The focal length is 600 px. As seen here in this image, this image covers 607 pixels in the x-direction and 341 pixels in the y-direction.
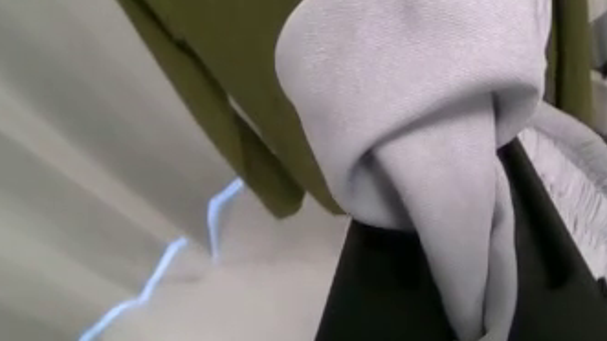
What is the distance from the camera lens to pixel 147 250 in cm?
145.9

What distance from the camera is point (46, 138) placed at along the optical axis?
3.705ft

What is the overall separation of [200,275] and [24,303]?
1.191ft

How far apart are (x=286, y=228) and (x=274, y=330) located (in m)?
0.242

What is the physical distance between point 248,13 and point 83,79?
0.636 metres

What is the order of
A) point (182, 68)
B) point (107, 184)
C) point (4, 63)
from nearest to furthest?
point (182, 68)
point (4, 63)
point (107, 184)

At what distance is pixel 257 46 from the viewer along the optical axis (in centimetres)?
61.5

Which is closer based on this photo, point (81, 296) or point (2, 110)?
point (2, 110)

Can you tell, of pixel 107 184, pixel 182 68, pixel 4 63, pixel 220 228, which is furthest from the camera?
pixel 220 228

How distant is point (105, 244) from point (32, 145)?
318mm

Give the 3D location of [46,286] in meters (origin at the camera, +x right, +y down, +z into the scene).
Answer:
(-0.519, 0.236, 1.330)

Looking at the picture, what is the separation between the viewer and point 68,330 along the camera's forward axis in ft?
4.715

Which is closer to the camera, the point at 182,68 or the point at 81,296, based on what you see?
the point at 182,68

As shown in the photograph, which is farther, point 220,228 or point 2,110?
point 220,228

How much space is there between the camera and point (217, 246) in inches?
59.28

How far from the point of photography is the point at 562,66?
0.599 metres

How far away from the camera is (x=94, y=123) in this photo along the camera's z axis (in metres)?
1.176

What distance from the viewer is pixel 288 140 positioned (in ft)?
2.471

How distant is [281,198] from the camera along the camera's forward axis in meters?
0.873

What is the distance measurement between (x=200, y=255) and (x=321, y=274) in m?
0.328

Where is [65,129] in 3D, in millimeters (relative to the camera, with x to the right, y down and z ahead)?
(-421, -78, 1134)

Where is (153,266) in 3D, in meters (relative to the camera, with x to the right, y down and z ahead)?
(-0.346, 0.225, 1.500)

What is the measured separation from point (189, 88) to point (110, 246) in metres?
0.812
